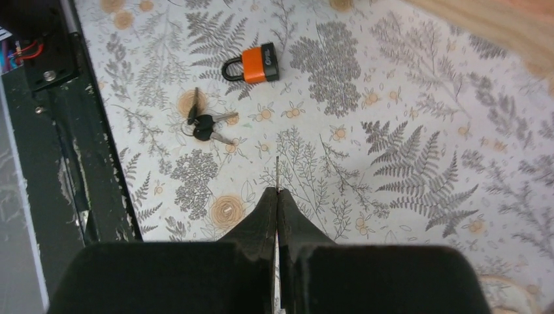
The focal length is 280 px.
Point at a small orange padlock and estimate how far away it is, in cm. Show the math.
Pixel: (259, 59)
Edge pixels: (221, 70), (277, 60)
Span in the image = √((277 − 221)² + (70 − 60)²) = 57 px
Real span ≈ 7.4 cm
Distance = focal length × real span / span in the image = 280 × 7.4 / 57 = 36.4 cm
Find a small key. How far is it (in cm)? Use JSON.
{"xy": [204, 121], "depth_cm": 35.1}
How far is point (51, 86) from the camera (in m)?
0.389
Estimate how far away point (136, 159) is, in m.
0.359
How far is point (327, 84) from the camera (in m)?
0.353
